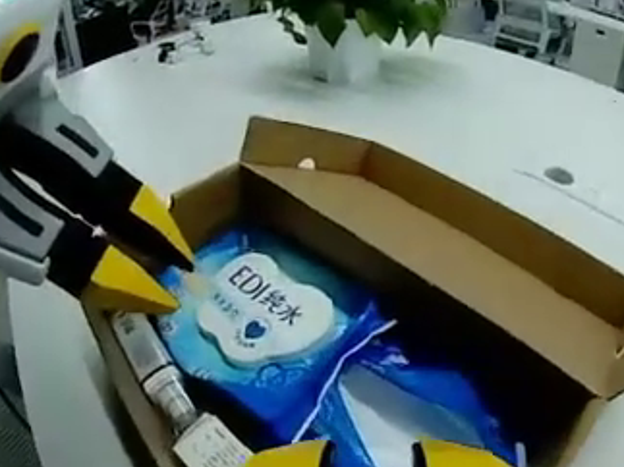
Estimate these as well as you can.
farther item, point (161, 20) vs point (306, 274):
Point (161, 20).
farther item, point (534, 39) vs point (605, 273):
Point (534, 39).
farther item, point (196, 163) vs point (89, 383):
Point (196, 163).
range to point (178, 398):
22.9 cm.
